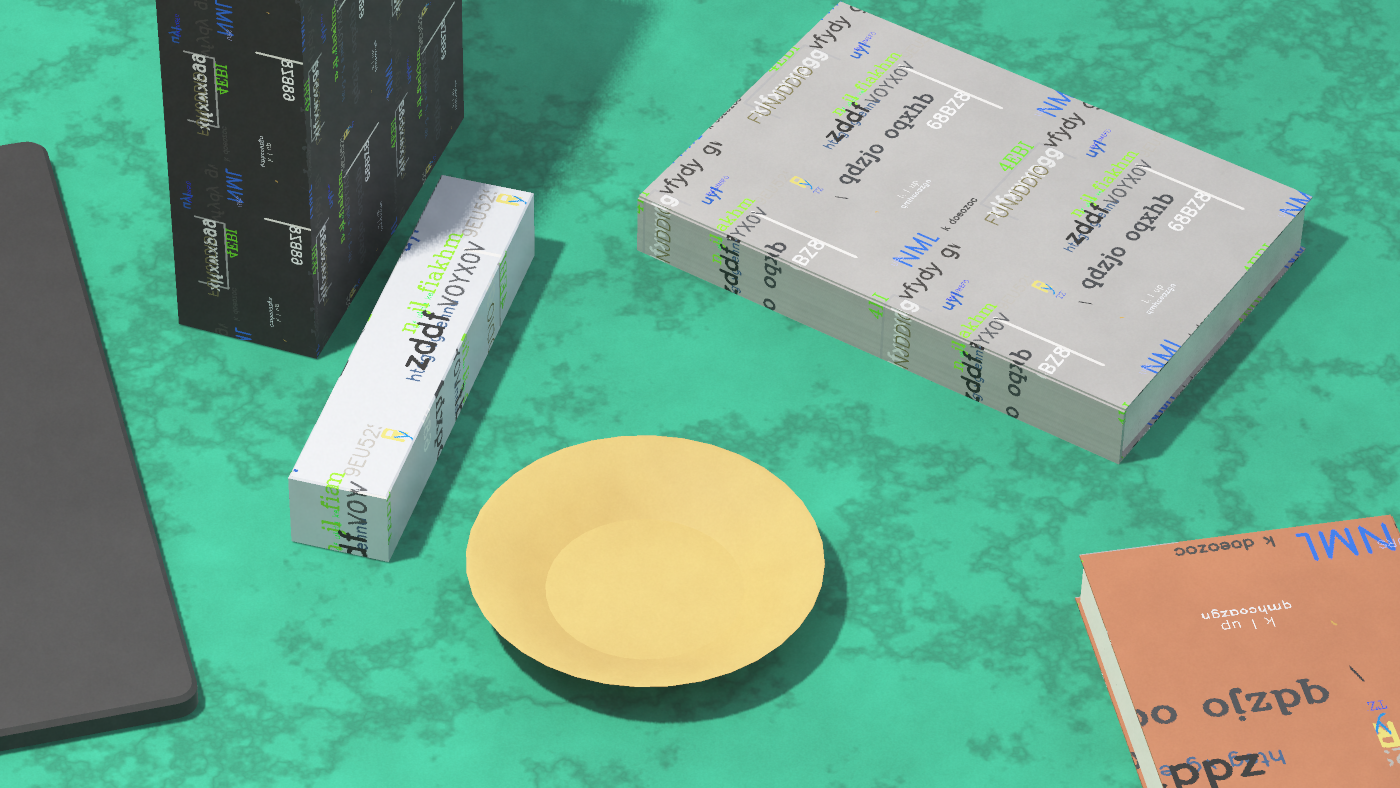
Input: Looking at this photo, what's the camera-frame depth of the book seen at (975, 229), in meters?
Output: It's roughly 2.10 m from the lens.
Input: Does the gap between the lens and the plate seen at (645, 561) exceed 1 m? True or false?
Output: true
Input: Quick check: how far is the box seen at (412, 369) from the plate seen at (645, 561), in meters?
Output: 0.13 m or so.
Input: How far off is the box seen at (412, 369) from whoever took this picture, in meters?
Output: It's about 2.02 m away.
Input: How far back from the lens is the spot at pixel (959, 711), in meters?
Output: The camera is 1.94 m from the spot at pixel (959, 711).
